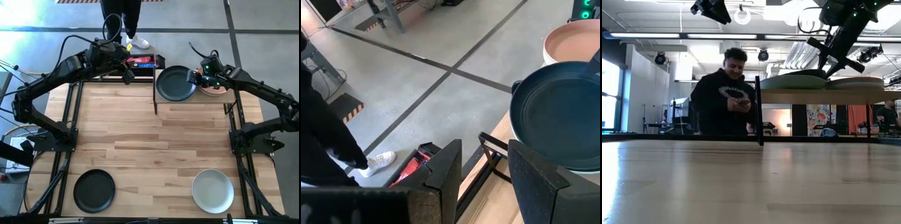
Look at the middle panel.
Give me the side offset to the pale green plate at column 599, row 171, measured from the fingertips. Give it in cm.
16.2cm to the right
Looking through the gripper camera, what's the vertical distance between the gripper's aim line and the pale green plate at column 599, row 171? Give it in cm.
10.8cm down
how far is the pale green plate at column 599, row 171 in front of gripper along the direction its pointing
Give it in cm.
Roughly 12.8cm
